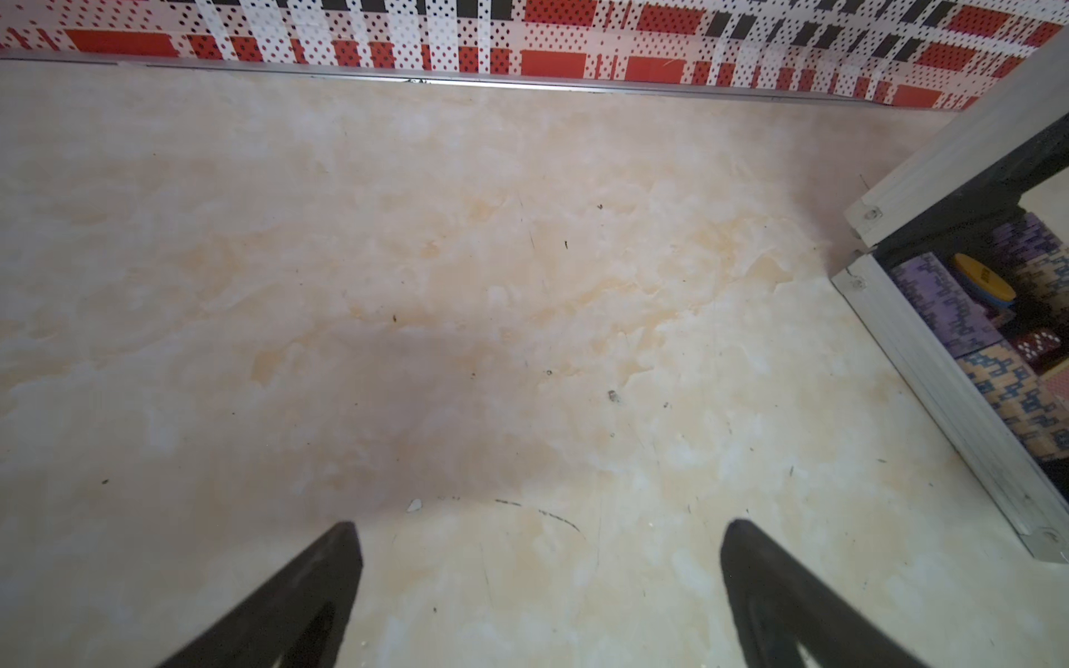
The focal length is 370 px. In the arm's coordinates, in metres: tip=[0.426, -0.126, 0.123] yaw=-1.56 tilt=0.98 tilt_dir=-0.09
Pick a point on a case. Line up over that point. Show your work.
Case: pixel (950, 404)
Spot straight below the gripper: (502, 545)
Offset right in the image ≈ 0.301 m
Offset up in the image ≈ 0.080 m
Image right, in the arm's axes = (cos(yaw), sin(yaw)) = (cos(-1.56), sin(-1.56)) = (0.011, -1.000)
Image up, in the arm's axes = (-sin(yaw), cos(yaw)) = (1.000, 0.011)
Move = offset right × image right + offset up × image up = 0.301 × (0.011, -1.000) + 0.080 × (1.000, 0.011) = (0.083, -0.300) m
Target = tip + move = (0.426, -0.126) + (0.083, -0.300) = (0.509, -0.426) m
Length of the move = √(0.083² + (-0.300)²) = 0.311 m
Lined up already (within 0.02 m)? 0.311 ≥ 0.02, so no
